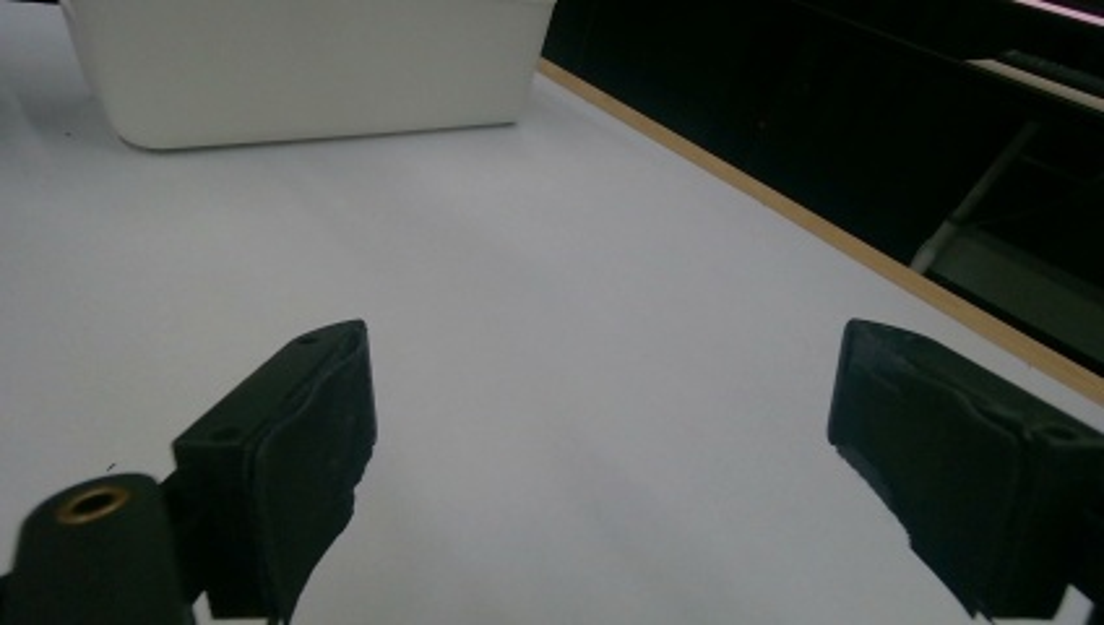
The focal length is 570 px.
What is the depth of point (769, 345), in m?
0.296
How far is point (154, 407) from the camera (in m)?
0.182
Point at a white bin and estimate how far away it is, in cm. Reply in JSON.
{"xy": [212, 71], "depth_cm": 28.1}
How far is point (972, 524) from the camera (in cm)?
6.9
